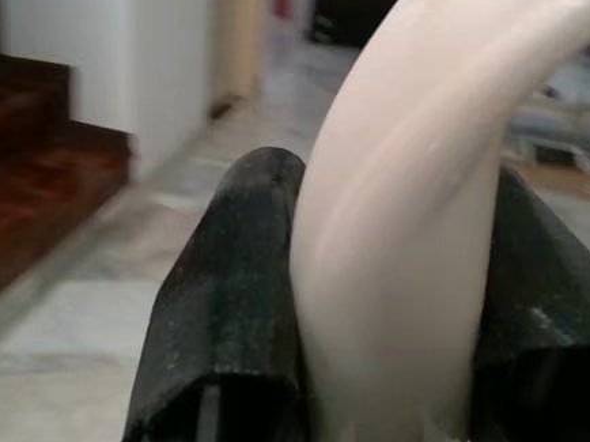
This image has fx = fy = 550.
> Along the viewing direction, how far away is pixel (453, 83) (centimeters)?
6.6 cm
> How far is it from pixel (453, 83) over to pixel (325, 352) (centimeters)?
3.5 cm
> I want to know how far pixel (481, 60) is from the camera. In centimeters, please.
6.6 cm
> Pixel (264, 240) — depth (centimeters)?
6.5 cm
